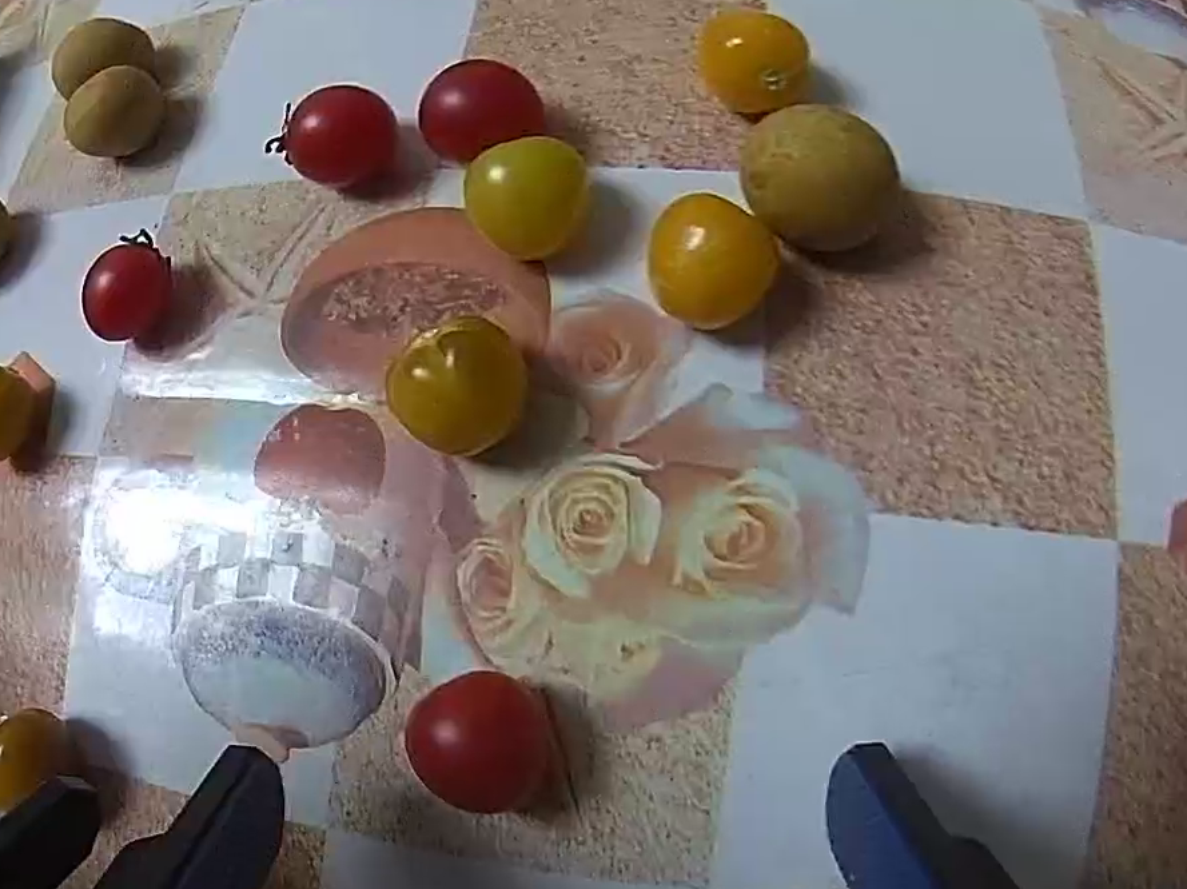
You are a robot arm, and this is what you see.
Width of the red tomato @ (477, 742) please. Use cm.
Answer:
2.1 cm
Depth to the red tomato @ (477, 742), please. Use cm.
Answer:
11.4 cm
